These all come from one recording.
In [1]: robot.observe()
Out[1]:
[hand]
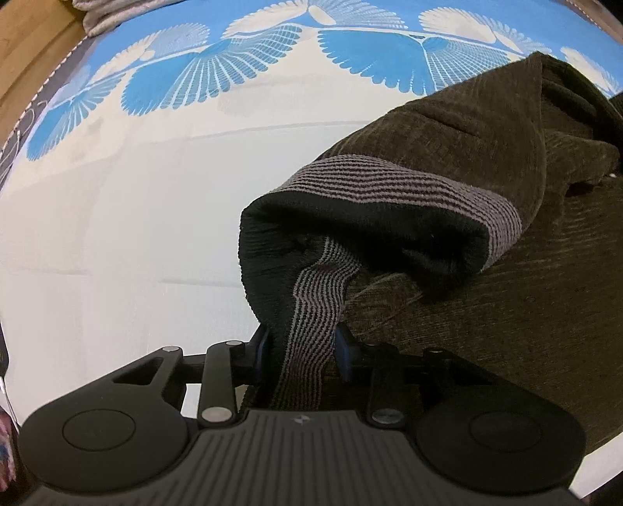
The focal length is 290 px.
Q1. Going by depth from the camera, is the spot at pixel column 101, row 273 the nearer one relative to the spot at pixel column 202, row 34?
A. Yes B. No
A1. A

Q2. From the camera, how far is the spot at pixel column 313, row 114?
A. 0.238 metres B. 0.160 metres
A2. A

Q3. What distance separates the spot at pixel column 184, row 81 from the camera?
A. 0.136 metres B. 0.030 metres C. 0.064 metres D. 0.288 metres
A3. D

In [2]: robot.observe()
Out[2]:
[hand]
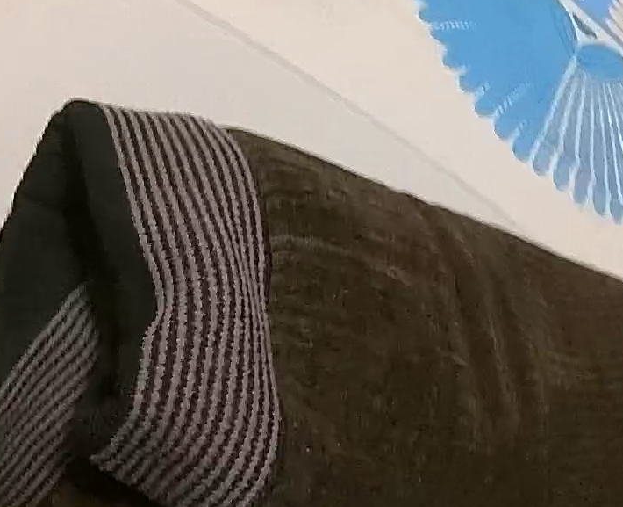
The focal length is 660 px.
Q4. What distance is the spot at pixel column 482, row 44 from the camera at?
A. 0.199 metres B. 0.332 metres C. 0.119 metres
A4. B

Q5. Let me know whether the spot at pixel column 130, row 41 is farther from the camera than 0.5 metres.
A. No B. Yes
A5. A

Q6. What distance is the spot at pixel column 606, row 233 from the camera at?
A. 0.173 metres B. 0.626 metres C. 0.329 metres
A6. C

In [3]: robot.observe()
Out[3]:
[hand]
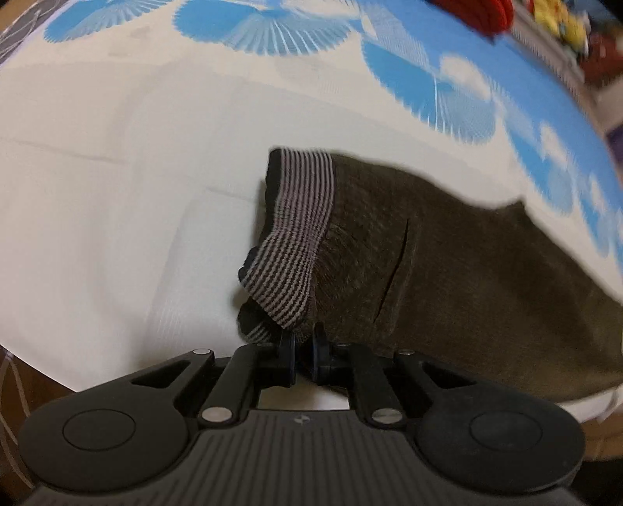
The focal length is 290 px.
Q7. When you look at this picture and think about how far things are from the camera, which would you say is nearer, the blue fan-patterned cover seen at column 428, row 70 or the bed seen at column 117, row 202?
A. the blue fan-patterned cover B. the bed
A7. B

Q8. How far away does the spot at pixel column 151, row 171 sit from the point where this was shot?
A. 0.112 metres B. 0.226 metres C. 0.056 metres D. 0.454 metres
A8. B

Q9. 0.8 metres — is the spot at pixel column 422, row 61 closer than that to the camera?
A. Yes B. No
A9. A

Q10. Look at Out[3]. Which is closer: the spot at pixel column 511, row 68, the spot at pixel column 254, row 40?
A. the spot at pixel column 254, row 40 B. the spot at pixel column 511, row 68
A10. A

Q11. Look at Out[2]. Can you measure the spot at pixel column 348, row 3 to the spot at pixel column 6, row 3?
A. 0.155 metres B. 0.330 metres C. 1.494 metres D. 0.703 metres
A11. A

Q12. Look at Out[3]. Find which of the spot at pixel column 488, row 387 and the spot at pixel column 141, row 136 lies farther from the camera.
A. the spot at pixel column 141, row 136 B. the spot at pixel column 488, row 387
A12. A

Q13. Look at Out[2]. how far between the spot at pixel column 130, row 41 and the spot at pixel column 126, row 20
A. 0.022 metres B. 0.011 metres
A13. B

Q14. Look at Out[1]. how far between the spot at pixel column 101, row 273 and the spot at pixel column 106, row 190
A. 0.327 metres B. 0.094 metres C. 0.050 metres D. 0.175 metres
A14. B

